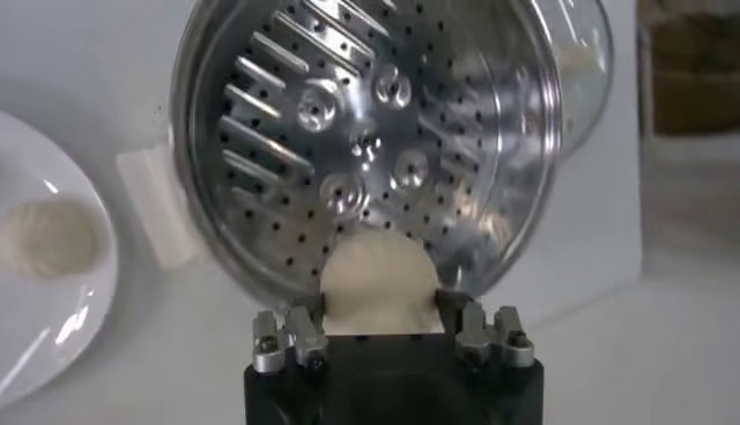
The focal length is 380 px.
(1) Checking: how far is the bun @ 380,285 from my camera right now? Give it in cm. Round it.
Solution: 23 cm
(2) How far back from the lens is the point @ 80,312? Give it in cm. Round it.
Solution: 41 cm
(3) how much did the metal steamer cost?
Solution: i can't tell its price from a photo.
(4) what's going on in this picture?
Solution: a black gripper is holding a pale, round bun at the edge of a shiny metal steamer with holes in it, with another bun on a white plate to the left.
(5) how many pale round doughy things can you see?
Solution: two of them
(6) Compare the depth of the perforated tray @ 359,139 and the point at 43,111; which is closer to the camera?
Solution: the perforated tray @ 359,139
